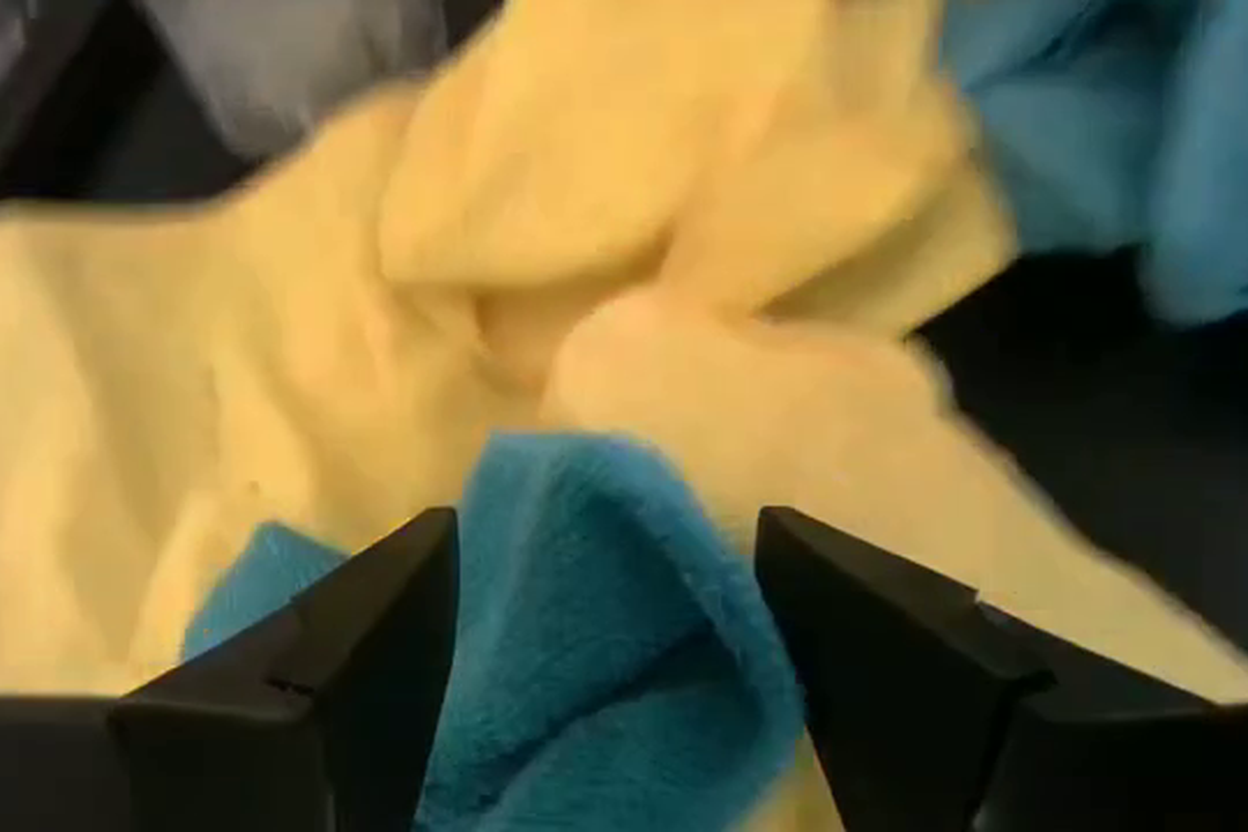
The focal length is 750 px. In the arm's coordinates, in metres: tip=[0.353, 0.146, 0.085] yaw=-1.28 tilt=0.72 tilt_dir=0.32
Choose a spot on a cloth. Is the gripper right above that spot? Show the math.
Cloth: pixel (1115, 84)
Where the gripper would land: (598, 603)
Offset right in the picture ≈ 0.142 m
Offset up in the picture ≈ 0.136 m
Picture right, in the arm's axes = (cos(yaw), sin(yaw)) = (cos(-1.28), sin(-1.28)) = (0.287, -0.958)
Picture up, in the arm's axes = (-sin(yaw), cos(yaw)) = (0.958, 0.287)
Move = offset right × picture right + offset up × picture up = 0.142 × (0.287, -0.958) + 0.136 × (0.958, 0.287) = (0.171, -0.097) m
Goal = tip + move = (0.353, 0.146) + (0.171, -0.097) = (0.524, 0.049) m
Distance to move = √(0.171² + (-0.097)²) = 0.197 m
Lined up (within 0.02 m)? 0.197 ≥ 0.02, so no
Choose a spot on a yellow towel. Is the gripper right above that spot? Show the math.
Yellow towel: pixel (625, 232)
Where the gripper would land: (598, 603)
Offset right in the picture ≈ 0.006 m
Offset up in the picture ≈ 0.076 m
Picture right, in the arm's axes = (cos(yaw), sin(yaw)) = (cos(-1.28), sin(-1.28)) = (0.287, -0.958)
Picture up, in the arm's axes = (-sin(yaw), cos(yaw)) = (0.958, 0.287)
Move = offset right × picture right + offset up × picture up = 0.006 × (0.287, -0.958) + 0.076 × (0.958, 0.287) = (0.075, 0.016) m
Goal = tip + move = (0.353, 0.146) + (0.075, 0.016) = (0.428, 0.162) m
Distance to move = √(0.075² + 0.016²) = 0.077 m
Lined up (within 0.02 m)? 0.077 ≥ 0.02, so no
